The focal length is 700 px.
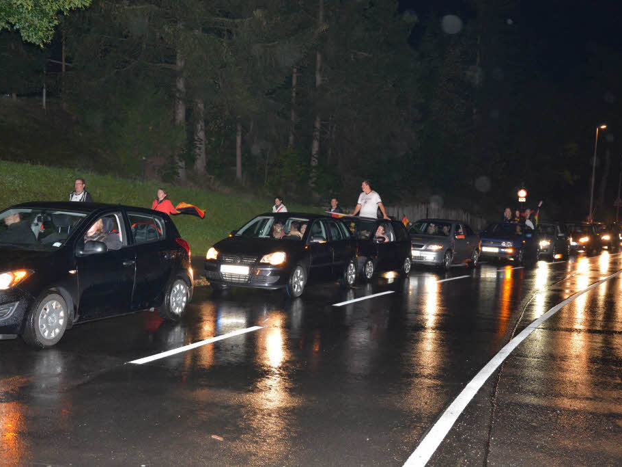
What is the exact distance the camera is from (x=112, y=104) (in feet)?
112

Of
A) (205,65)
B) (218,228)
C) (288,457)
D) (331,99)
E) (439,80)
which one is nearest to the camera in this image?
(288,457)

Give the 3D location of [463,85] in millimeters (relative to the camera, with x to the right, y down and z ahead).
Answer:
(15886, -15317, 72349)

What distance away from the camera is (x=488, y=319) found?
10866mm

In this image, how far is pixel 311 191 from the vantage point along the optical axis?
141 feet

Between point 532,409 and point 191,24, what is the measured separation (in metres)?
27.9

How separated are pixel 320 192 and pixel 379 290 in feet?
93.9

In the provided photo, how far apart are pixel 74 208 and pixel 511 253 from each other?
18.3 m

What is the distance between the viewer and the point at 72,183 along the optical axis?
22.0 metres

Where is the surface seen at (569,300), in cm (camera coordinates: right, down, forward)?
(505, 131, 1357)

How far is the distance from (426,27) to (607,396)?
75.4m

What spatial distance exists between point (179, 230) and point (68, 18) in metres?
14.5

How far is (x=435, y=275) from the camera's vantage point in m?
18.3

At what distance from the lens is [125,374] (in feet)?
21.9

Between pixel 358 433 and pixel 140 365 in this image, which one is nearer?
pixel 358 433

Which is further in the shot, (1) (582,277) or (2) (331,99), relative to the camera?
(2) (331,99)

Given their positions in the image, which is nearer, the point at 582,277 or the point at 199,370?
the point at 199,370

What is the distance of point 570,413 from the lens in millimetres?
5767

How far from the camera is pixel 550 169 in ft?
218

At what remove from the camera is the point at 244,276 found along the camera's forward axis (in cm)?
1194

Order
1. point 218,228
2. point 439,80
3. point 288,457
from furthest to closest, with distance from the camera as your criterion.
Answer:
point 439,80 > point 218,228 > point 288,457

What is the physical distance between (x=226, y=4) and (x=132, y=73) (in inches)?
218

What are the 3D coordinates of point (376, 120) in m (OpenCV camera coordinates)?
(4.47, -7.68, 47.58)
